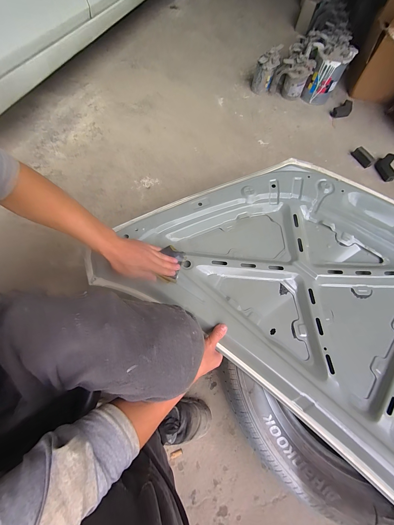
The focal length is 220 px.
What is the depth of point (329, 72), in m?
1.095
